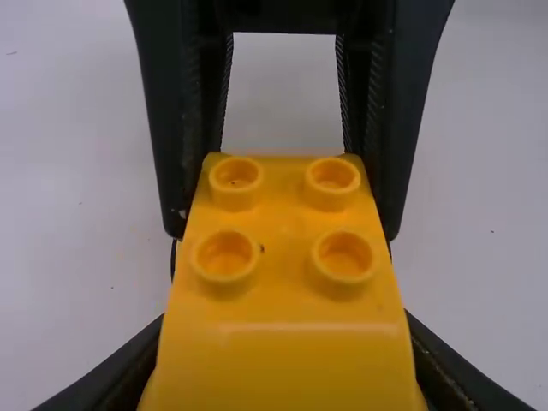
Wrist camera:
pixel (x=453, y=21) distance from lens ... 26.5 cm
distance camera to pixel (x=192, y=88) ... 6.1 cm
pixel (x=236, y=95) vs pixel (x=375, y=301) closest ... Pixel (x=375, y=301)
